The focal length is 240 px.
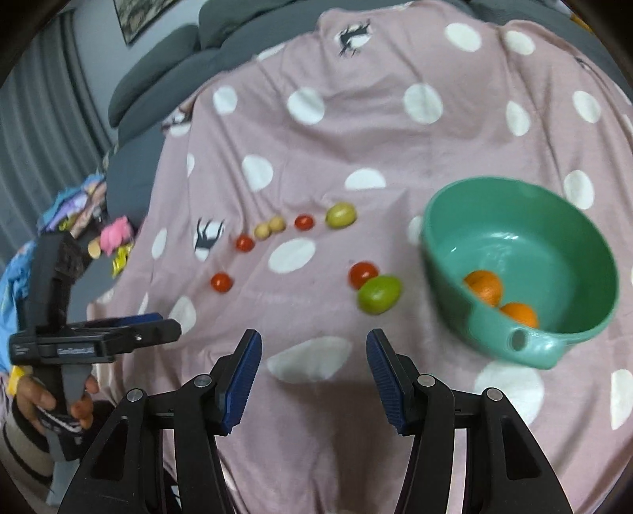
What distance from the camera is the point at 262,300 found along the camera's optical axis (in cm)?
28.7

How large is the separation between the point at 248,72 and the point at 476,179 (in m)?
0.458

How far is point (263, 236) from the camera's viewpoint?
0.389 m

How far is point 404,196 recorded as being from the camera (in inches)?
12.44

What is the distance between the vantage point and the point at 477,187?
21.3cm

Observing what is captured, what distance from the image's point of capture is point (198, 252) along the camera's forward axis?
1.280 feet

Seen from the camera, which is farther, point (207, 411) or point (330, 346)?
point (330, 346)

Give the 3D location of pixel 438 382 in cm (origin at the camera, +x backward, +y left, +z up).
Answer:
(-7.2, -4.4, -4.0)

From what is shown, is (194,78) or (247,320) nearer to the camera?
(247,320)

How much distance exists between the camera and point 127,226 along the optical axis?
621mm

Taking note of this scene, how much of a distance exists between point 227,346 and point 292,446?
114 mm

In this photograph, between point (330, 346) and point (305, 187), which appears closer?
point (330, 346)

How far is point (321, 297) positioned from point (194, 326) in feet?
0.523

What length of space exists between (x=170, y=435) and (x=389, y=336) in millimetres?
229

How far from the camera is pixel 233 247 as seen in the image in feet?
1.213

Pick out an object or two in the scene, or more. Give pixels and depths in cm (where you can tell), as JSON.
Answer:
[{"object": "grey sofa", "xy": [158, 79]}, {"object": "green bowl", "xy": [570, 222]}, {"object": "green fruit", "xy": [379, 295], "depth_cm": 20.9}, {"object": "red tomato", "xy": [363, 274], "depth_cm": 24.0}]

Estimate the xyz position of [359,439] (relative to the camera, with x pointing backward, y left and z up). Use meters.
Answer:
(-0.142, -0.032, -0.121)

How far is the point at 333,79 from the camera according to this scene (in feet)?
1.042
